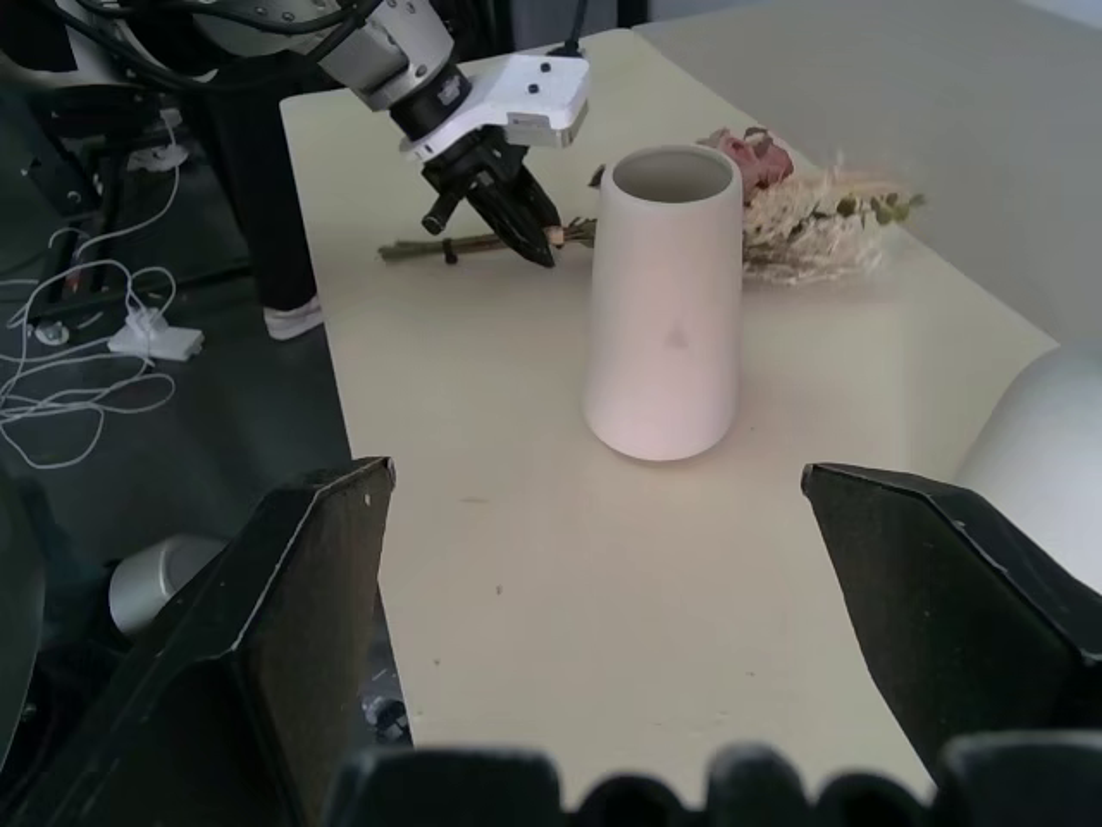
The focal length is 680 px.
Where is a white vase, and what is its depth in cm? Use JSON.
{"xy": [667, 259], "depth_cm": 27.3}
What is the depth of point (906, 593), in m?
0.078
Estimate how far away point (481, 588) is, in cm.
31.2
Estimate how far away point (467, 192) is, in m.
0.416
